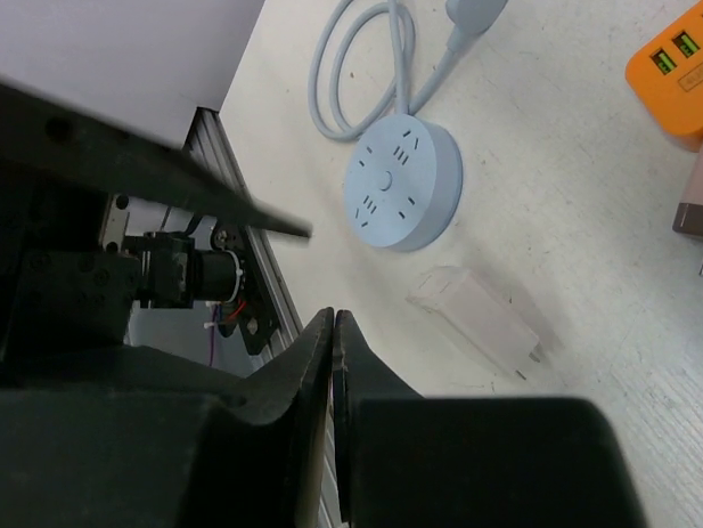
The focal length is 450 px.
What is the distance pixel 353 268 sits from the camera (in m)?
0.403

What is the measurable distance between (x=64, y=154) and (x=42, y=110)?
0.013m

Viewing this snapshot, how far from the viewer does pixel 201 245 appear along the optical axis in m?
0.644

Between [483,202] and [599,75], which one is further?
[483,202]

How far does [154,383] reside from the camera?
145mm

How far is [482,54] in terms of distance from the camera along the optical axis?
31.1cm

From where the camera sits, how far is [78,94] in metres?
0.633

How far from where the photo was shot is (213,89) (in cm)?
70.9

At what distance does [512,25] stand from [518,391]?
0.777ft

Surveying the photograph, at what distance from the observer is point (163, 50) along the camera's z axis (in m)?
0.636

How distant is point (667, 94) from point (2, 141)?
0.250 metres

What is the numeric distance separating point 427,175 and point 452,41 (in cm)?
9.7

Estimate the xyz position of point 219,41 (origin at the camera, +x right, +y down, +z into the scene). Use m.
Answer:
(-0.195, -0.327, 0.656)

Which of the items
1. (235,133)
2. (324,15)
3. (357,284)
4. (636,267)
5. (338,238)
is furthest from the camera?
(235,133)

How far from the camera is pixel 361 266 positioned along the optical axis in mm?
395

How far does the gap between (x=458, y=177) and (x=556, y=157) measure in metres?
0.068

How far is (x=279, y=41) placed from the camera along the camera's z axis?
54.8 centimetres

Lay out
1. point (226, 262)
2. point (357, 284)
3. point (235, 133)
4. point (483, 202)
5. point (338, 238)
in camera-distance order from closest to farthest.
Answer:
point (483, 202) < point (357, 284) < point (338, 238) < point (226, 262) < point (235, 133)

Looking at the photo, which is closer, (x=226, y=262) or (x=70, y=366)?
(x=70, y=366)

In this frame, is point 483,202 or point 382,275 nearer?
point 483,202

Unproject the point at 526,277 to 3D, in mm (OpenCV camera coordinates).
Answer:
(108, 8, 273)

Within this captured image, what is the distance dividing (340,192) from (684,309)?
0.291 metres

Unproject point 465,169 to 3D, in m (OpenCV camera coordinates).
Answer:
(0.080, -0.067, 0.315)
